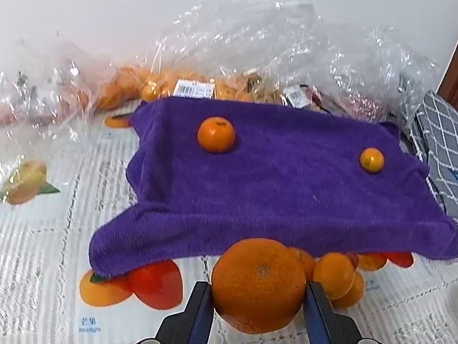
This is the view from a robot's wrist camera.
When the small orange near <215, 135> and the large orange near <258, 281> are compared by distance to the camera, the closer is the large orange.
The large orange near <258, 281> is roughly 4 cm across.
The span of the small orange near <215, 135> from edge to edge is 4 cm.
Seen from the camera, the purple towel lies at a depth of 33 cm.
